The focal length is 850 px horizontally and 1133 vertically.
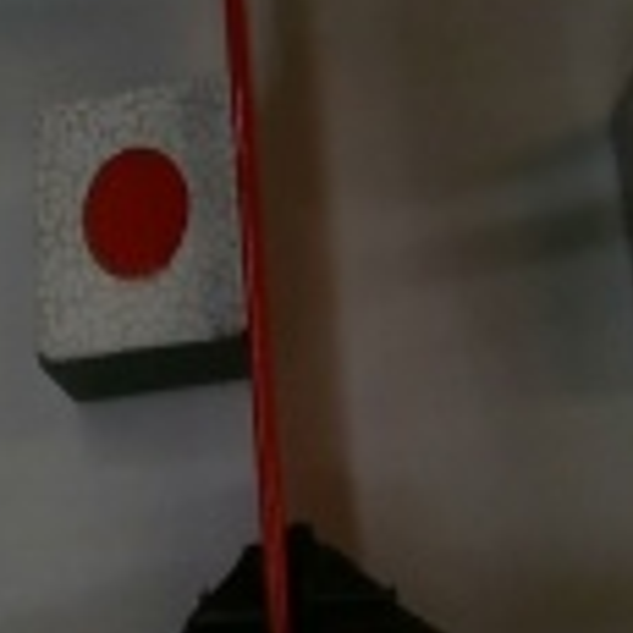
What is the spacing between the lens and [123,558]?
0.482 feet

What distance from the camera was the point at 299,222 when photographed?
16.5cm

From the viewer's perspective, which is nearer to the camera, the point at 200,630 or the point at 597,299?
the point at 200,630

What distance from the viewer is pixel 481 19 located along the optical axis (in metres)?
0.176

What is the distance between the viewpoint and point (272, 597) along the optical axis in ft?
0.379

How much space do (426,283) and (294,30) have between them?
0.155 feet

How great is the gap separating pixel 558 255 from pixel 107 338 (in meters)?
0.084

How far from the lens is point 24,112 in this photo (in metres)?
0.168

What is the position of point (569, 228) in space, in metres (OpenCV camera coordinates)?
(0.047, -0.012, 0.165)

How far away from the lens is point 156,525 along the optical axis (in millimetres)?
148

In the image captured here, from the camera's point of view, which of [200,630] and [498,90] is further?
[498,90]

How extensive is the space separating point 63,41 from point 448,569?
0.352 ft

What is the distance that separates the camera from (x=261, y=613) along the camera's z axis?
0.366ft

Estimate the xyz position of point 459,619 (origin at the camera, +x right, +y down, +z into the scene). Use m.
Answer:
(0.025, 0.040, 0.147)

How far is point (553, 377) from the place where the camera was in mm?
157

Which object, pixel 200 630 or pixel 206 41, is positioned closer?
pixel 200 630

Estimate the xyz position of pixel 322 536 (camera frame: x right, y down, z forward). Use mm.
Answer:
(1, 30, 151)

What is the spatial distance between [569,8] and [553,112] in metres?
0.017

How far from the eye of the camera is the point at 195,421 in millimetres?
153

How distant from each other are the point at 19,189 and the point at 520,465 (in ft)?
0.334
